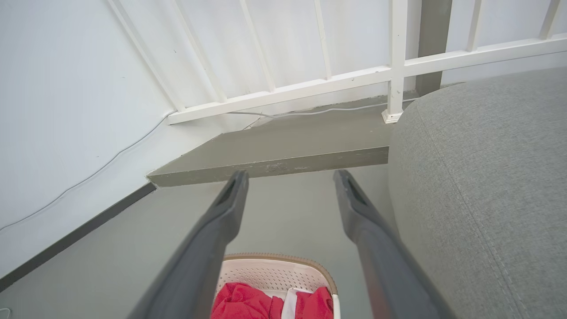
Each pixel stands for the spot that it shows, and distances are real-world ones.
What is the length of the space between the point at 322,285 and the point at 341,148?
1.339 ft

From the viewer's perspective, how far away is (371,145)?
2.135 ft

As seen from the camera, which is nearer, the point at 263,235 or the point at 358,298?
the point at 358,298

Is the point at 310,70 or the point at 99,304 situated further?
the point at 310,70

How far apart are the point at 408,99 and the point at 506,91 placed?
526mm

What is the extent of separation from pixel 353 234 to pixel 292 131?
76.9 cm

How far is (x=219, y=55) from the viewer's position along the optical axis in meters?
0.882

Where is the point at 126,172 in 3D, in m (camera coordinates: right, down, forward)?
(-0.614, 0.055, 0.837)

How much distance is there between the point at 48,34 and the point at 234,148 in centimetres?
63.7

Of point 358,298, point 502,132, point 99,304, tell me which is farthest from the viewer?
point 99,304

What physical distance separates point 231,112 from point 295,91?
0.821ft

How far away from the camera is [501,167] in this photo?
21.2 cm

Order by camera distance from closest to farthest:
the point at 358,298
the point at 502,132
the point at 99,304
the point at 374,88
the point at 502,132, the point at 358,298, the point at 99,304, the point at 374,88

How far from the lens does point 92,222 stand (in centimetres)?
83.5

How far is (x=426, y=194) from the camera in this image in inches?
10.57

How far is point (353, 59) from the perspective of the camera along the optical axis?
83.3cm

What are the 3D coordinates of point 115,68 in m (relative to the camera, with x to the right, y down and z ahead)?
(-0.549, -0.294, 0.689)

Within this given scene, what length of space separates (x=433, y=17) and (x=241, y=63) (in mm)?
698

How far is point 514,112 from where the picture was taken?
0.248 m

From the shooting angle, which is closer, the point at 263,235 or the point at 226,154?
the point at 263,235

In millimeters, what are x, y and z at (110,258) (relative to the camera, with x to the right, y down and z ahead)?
(-578, 336, 704)

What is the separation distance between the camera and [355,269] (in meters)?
0.476

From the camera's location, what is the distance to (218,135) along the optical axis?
994 millimetres
